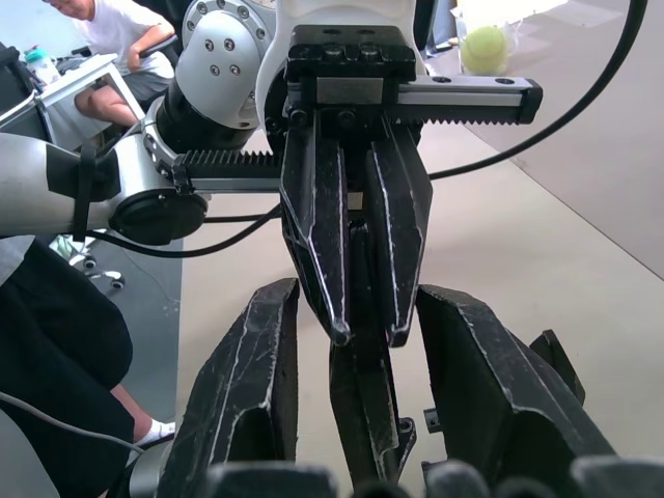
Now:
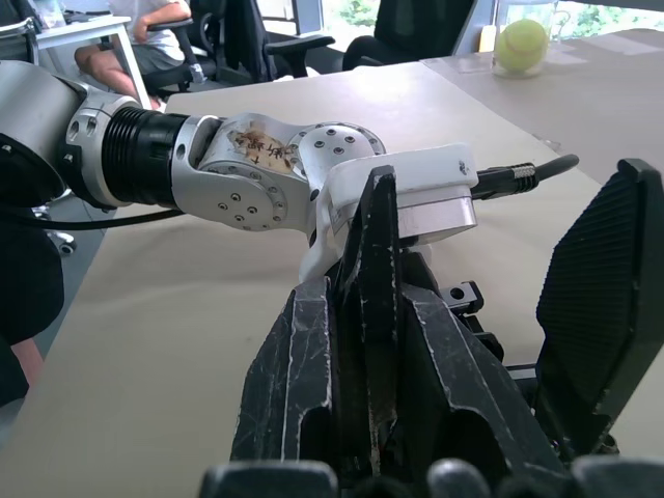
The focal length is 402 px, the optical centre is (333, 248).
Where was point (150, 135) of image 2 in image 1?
moved
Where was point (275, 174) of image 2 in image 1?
moved
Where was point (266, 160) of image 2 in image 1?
moved
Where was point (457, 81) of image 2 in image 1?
hidden
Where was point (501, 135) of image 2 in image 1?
[475, 156]
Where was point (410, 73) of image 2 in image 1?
hidden
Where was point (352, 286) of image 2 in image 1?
on the gripper
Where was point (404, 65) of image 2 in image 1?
hidden
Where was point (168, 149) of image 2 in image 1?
moved
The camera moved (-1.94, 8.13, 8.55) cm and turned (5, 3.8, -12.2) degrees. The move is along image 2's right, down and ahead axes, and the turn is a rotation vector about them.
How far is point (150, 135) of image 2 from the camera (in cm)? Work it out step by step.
In image 1: it moved, so can't triangulate
Estimated depth ≈ 22.0 cm
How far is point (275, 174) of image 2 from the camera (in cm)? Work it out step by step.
In image 1: it moved, so can't triangulate
Estimated depth ≈ 21.4 cm
